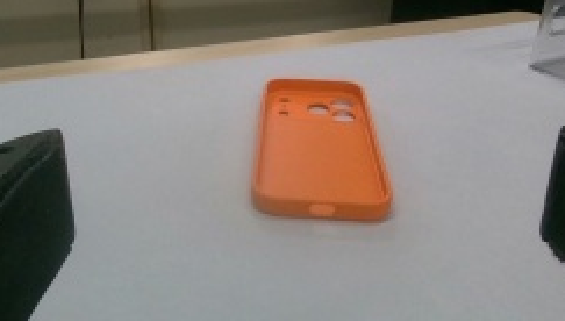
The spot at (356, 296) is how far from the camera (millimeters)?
224 mm
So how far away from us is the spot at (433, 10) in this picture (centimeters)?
149.4 cm
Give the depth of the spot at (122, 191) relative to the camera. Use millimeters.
279 mm
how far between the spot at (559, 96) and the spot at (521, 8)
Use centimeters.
101.0 cm
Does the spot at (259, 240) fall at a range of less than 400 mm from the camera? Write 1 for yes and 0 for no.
1
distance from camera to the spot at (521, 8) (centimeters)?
129.8 cm
